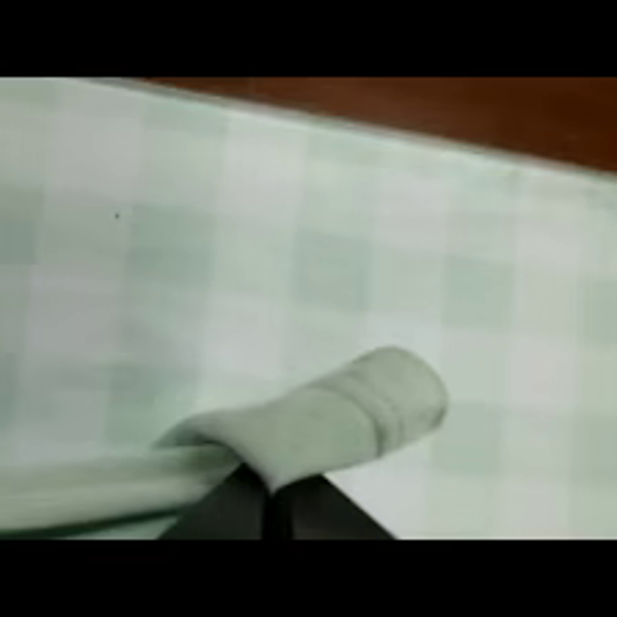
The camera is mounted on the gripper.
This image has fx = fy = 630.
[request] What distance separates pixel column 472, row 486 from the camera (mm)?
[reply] The camera is 324 mm from pixel column 472, row 486.
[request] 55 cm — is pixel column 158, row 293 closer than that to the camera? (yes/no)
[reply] Yes.
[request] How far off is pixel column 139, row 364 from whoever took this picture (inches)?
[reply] Estimated at 11.5 in.
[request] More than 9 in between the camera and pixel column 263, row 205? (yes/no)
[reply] Yes.
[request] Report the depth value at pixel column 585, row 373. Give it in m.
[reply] 0.342 m or so.
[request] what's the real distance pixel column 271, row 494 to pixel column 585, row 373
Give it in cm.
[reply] I'd say 24.1 cm.
